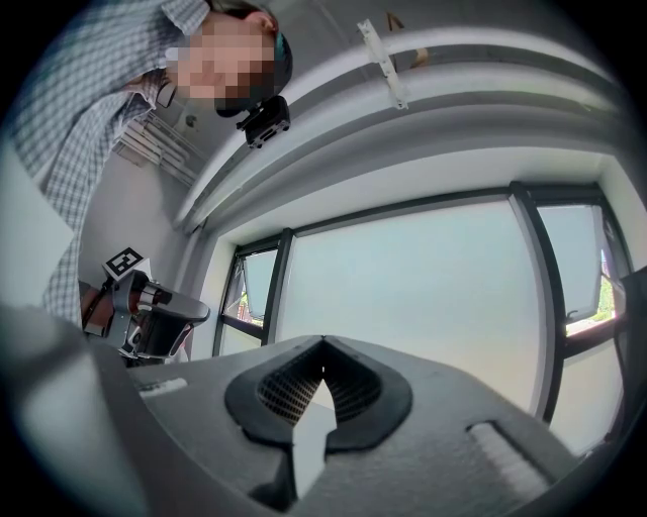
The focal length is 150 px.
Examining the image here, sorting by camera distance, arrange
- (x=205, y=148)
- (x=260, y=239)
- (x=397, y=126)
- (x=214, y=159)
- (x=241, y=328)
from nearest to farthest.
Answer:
1. (x=397, y=126)
2. (x=214, y=159)
3. (x=241, y=328)
4. (x=260, y=239)
5. (x=205, y=148)

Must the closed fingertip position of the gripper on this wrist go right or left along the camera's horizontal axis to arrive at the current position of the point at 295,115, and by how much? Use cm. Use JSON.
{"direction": "left", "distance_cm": 15.6}

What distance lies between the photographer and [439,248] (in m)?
0.722

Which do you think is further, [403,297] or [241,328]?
[241,328]

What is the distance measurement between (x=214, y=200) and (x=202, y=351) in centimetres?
156.8

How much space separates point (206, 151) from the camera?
1.767 metres

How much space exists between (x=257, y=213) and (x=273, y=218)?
0.519ft

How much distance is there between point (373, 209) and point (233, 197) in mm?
1296

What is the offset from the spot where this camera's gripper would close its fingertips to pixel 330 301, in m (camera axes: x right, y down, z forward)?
(0.032, 0.228, 0.832)

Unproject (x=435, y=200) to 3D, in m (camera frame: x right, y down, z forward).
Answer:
(0.644, -0.334, 0.761)

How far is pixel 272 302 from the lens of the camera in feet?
3.447

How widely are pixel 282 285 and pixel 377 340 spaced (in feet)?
2.516

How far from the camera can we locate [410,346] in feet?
2.039

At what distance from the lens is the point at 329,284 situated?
99.1 cm

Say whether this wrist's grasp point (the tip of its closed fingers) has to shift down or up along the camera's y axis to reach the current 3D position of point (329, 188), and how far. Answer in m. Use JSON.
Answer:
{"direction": "up", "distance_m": 0.446}

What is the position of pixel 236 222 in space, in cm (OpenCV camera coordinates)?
(-89.9, -34.3, 138.0)

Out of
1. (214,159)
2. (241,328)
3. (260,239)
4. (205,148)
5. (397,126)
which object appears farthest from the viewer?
(205,148)

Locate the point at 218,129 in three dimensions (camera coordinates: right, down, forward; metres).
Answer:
(-1.449, -1.723, 1.450)

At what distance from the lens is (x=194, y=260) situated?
1.784 metres

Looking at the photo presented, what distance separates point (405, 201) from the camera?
2.792ft

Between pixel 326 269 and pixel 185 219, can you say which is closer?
pixel 326 269

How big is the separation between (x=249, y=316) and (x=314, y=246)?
3.468ft

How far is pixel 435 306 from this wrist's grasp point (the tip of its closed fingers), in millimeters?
780

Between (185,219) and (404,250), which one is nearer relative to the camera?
(404,250)

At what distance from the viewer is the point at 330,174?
0.858 metres

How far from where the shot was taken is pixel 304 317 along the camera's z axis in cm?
98.6

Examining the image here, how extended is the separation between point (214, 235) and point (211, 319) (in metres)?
1.021
